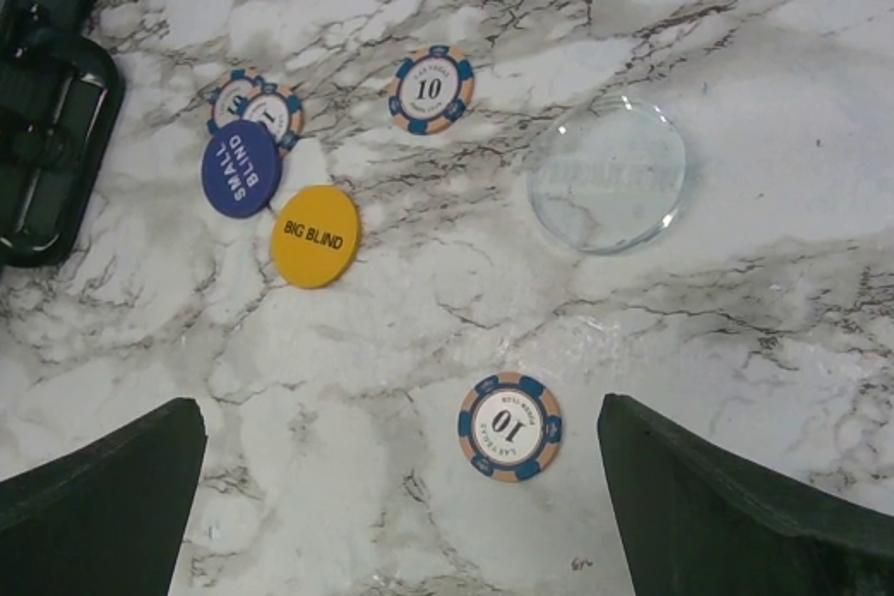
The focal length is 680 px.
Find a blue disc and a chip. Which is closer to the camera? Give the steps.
Blue disc: pixel (242, 163), depth ≈ 32.8 cm
Chip: pixel (509, 420), depth ≈ 24.9 cm
Depths: 24.9 < 32.8
Closer to the camera: chip
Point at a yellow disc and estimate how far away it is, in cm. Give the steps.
Pixel: (317, 228)
Edges: (293, 283), (339, 190)
Size in pixels = √((339 − 293)² + (283 − 190)²) = 104 px
True size ≈ 4.7 cm
Depth = focal length × true size ÷ size in pixels = 680 × 4.7 ÷ 104 = 30.7 cm
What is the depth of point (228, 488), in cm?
30.8
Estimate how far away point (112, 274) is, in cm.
37.0
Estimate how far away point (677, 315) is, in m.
0.229
